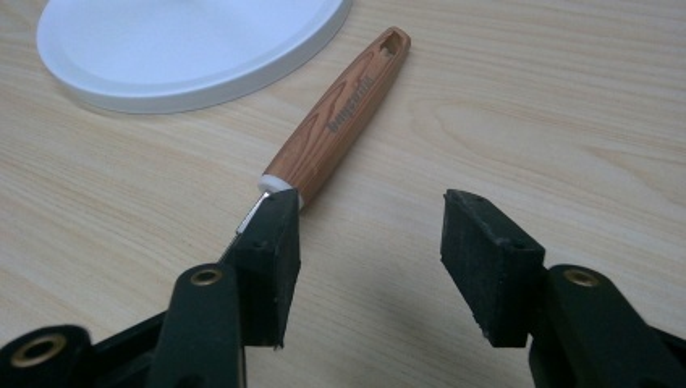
### Could you estimate how far pixel (385, 21) is from the camera? [millimeters] No need to be exact. Leave out the unit.
216

### What's the distance from my viewpoint to pixel (280, 109)? [millimeters] No need to be exact. Leave out the unit.
187

### Length of the straight line joining pixel (385, 21) and pixel (303, 125)? [millimeters] No need to be exact. Leave out the unit.
110

### Which has the lower depth value, pixel (596, 21) or pixel (326, 194)?
pixel (326, 194)

### the depth at pixel (405, 267)? [millimeters] No need to be exact. Leave out the unit.
138

### How far does the camera sit from pixel (303, 125)? [millimeters] No need to be exact. Leave out the unit.
150

